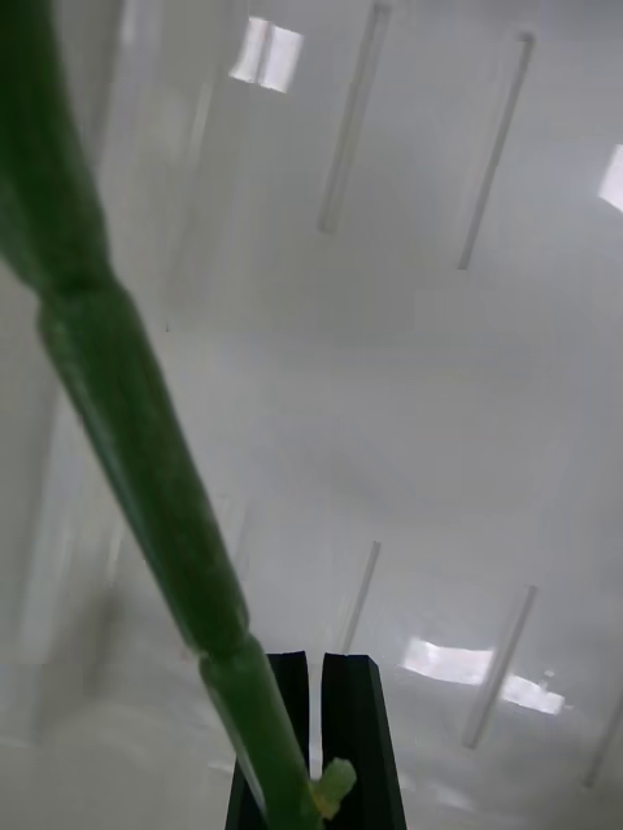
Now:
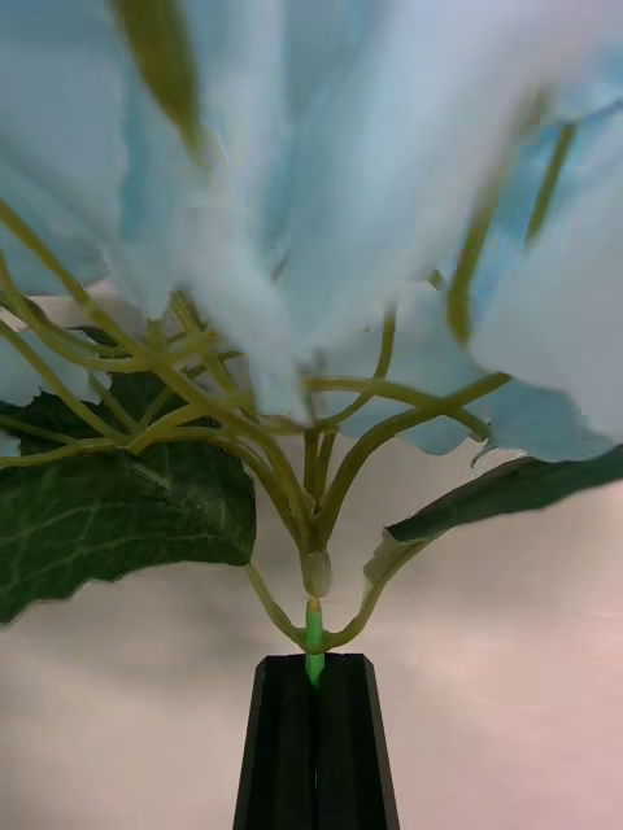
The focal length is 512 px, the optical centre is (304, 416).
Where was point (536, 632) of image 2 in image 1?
out of view
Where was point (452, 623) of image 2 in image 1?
out of view
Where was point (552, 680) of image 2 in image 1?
out of view
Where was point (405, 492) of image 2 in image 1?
out of view
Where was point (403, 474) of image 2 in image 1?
out of view
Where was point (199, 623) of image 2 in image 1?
out of view
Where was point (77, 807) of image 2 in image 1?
out of view
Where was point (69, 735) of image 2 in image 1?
out of view
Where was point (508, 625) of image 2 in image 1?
out of view
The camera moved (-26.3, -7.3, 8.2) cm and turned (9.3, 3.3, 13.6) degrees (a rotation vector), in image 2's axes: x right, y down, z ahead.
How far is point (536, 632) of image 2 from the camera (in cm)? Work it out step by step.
Match in image 1: out of view, so can't triangulate
Estimated depth: about 11.9 cm
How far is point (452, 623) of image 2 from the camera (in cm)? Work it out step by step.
Match in image 1: out of view, so can't triangulate
Estimated depth: about 12.0 cm
